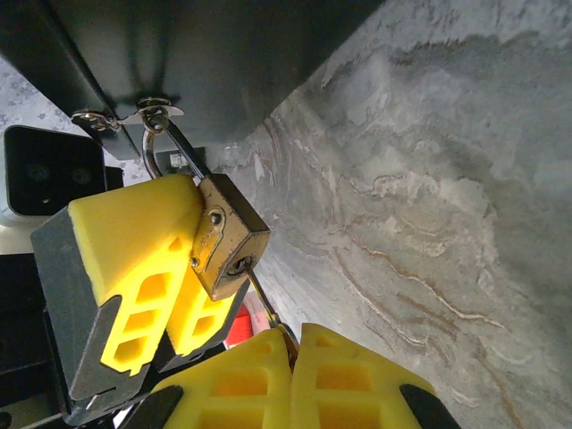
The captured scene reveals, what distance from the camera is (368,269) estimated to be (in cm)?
11.4

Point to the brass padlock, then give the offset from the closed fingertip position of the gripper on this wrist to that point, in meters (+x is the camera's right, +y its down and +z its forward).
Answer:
(228,239), offset (-0.017, -0.028, 0.003)

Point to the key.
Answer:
[265, 305]

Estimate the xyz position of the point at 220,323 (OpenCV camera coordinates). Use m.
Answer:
(-0.026, 0.042, 0.136)

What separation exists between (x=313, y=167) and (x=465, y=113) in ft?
0.256

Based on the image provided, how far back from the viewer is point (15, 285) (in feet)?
0.416

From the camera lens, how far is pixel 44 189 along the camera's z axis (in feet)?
0.507

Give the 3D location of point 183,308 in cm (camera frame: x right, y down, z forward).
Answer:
(-3.6, 3.3, 12.1)

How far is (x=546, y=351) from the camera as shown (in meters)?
0.060

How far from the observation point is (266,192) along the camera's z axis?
0.217 metres

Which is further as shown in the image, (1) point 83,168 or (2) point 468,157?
(1) point 83,168

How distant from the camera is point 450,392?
0.086 meters

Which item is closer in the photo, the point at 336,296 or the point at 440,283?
the point at 440,283

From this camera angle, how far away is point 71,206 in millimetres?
105

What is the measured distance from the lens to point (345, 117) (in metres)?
0.110

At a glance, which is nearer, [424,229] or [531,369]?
[531,369]

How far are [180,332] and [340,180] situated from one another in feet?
0.255

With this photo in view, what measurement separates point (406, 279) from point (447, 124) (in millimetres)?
43

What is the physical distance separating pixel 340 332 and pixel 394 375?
0.082m
